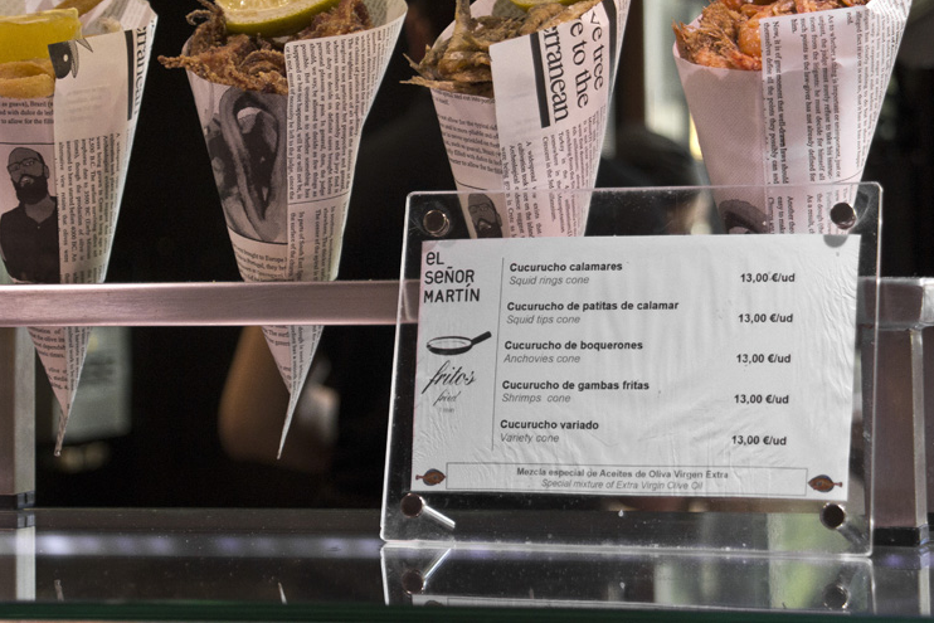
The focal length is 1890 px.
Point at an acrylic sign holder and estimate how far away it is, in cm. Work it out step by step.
Location: (628, 512)
Edge pixels: (394, 403), (870, 376)
Size in pixels = sqrt((870 - 394)^2 + (403 - 376)^2) = 477 px
True size ≈ 21.5 cm
Distance = focal length * true size / size in pixels = 1890 * 21.5 / 477 = 85.2 cm
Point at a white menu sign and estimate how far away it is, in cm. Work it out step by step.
Location: (636, 364)
Edge pixels: (417, 371), (851, 360)
Size in pixels = sqrt((851 - 417)^2 + (371 - 360)^2) = 434 px
True size ≈ 19.2 cm
Distance = focal length * true size / size in pixels = 1890 * 19.2 / 434 = 83.6 cm
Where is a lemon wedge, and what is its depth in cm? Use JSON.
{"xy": [1, 39], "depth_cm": 94.9}
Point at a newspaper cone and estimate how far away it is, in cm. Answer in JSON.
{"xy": [300, 152], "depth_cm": 93.8}
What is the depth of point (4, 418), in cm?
100.2
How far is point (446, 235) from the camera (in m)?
0.892
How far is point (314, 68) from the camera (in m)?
0.922
